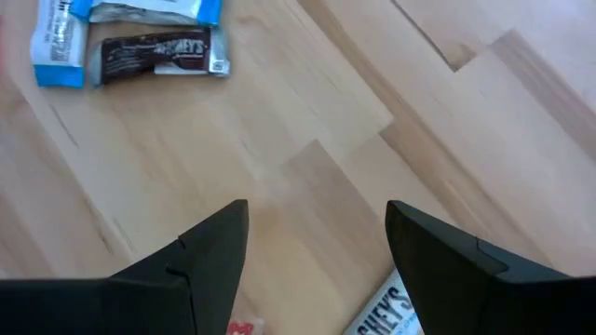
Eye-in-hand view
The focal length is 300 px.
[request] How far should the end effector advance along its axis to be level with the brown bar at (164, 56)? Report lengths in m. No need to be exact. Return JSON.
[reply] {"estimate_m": 0.09}
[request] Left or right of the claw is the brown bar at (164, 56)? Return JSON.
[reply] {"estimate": "left"}
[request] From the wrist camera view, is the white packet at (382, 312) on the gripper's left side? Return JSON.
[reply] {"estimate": false}
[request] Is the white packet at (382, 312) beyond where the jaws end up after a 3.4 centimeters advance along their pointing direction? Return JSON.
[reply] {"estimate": false}
